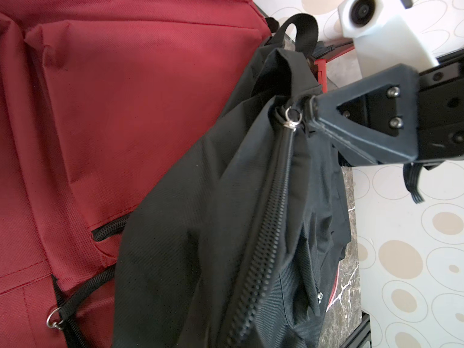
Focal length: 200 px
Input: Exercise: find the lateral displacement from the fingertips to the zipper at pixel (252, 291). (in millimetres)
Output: Right by 12 millimetres.
